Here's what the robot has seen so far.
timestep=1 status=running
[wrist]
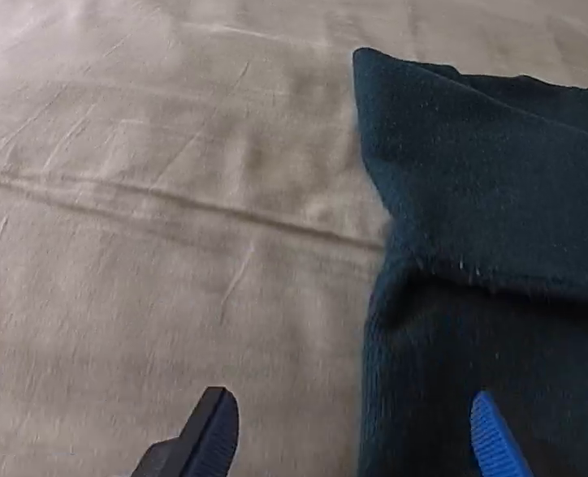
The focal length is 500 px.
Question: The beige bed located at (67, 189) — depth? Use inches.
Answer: Close to 7.5 inches.

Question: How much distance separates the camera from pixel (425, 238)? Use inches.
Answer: I'd say 7.7 inches.

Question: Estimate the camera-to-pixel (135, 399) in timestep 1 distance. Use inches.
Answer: Looks like 5.6 inches.

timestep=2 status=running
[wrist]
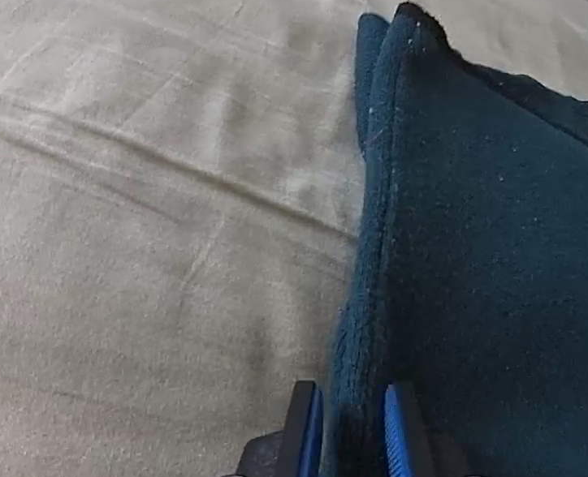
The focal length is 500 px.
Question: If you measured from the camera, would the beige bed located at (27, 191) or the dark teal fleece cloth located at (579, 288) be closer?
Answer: The beige bed is in front.

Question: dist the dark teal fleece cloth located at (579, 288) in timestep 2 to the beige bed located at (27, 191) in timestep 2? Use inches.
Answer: Best guess: 8.4 inches.

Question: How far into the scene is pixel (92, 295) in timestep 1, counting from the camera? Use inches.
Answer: It's roughly 6.4 inches from the lens.

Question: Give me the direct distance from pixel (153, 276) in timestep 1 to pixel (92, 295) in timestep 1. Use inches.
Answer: Best guess: 0.9 inches.

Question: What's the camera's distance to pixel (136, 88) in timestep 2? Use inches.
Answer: Depth: 6.9 inches.

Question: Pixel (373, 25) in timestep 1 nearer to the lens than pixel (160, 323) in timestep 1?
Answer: No.

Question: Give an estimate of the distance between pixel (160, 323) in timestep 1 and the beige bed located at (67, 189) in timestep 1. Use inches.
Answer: Around 2.9 inches.

